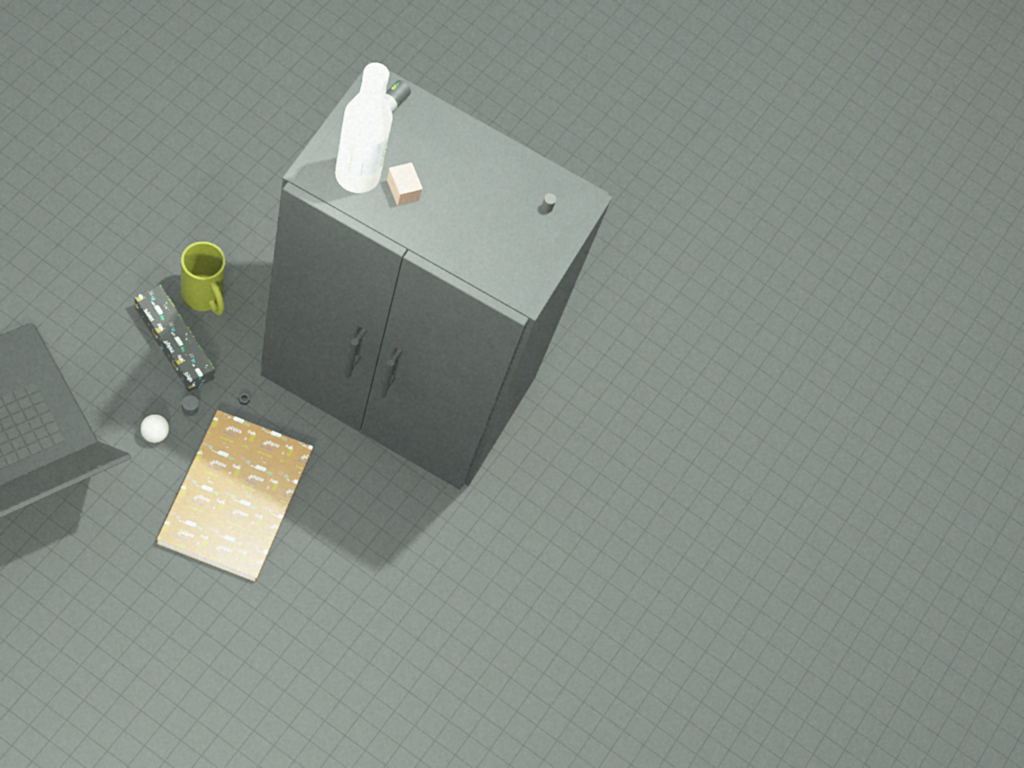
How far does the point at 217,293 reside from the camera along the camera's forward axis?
286.4 centimetres

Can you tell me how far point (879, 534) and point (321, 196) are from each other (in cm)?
114.6

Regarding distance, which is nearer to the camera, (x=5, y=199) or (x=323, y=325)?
(x=323, y=325)

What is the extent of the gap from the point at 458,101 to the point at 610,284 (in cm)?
43.7

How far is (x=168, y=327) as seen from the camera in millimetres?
2881

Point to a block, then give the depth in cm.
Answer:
(404, 184), 241.0 cm

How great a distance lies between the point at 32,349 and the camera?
9.358ft

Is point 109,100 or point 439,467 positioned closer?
point 439,467

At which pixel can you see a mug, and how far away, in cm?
[203, 277], 296.9 cm

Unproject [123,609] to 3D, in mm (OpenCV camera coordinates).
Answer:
(-581, 337, 2709)

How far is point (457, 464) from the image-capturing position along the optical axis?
2.816m

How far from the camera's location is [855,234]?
10.627ft

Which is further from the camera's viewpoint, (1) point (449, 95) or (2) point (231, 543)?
(1) point (449, 95)

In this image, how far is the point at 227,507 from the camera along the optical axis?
278.8 cm

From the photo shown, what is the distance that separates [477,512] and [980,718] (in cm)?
86.2

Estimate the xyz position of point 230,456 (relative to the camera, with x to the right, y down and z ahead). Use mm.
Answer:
(-439, 113, 2826)

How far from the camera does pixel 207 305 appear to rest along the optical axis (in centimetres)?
293.3

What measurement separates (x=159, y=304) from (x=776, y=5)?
133.3 cm

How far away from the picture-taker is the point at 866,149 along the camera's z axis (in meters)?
3.326
